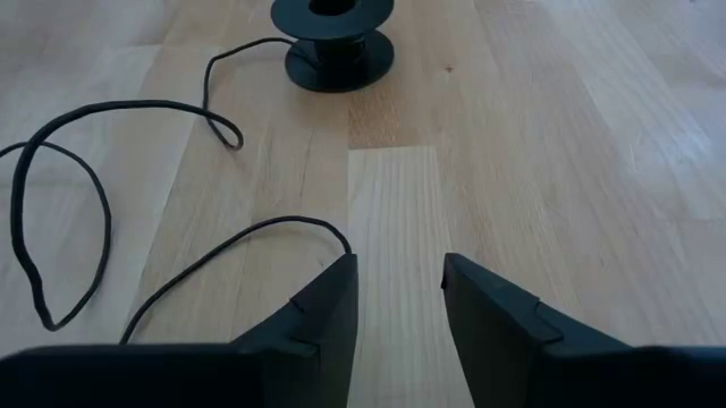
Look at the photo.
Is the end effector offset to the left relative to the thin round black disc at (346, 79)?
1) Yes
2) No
2)
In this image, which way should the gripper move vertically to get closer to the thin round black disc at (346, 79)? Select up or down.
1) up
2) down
1)
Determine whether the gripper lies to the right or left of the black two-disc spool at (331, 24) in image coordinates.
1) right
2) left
1)
